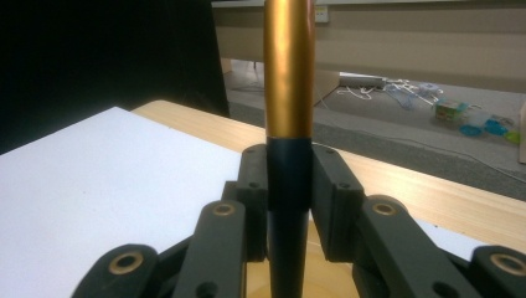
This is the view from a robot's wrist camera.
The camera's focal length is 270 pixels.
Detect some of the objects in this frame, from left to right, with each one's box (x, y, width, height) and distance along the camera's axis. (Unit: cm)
white paper sheet: [0, 108, 481, 190]; 34.9 cm
green box: [434, 99, 34, 23]; 173.5 cm
blue plastic object: [459, 125, 24, 12]; 165.8 cm
blue plastic object: [485, 119, 22, 16]; 161.8 cm

